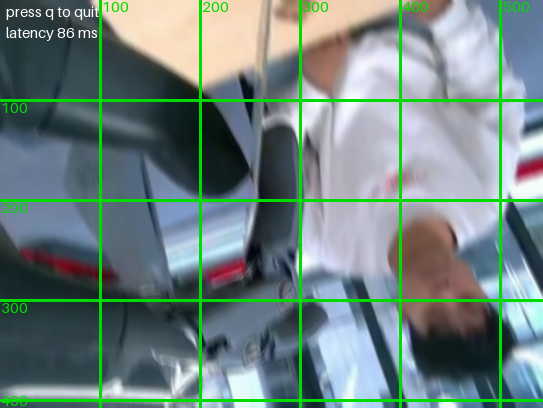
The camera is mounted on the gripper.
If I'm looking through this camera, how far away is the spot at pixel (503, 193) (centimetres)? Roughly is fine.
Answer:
96 cm.
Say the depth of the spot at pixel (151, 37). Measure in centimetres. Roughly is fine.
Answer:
52 cm.
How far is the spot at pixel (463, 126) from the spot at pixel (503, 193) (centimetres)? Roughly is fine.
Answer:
18 cm.
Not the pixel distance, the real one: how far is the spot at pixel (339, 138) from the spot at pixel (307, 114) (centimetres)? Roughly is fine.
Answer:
12 cm.
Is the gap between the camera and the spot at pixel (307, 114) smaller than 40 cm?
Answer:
No.
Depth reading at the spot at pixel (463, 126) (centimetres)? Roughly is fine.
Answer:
97 cm.
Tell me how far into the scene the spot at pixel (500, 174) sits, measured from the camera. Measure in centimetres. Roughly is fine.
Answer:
95 cm.
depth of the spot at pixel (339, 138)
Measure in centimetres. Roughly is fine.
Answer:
97 cm.
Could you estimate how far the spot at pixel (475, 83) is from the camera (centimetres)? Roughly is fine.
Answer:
94 cm.
